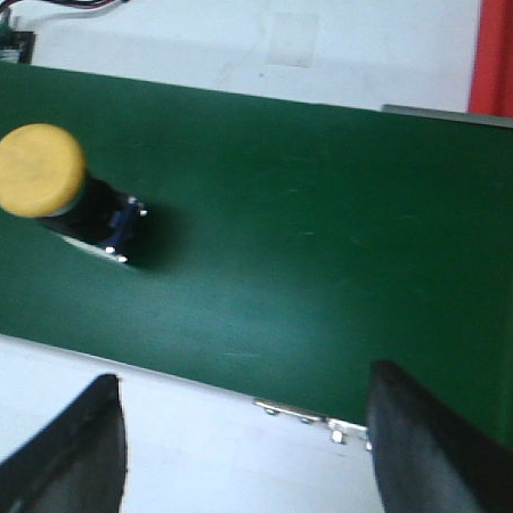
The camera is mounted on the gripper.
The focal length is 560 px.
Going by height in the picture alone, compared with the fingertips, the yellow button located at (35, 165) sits higher.
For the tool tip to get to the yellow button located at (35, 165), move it 8 centimeters to the left, 3 centimeters up and 10 centimeters forward.
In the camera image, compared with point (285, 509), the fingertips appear higher.
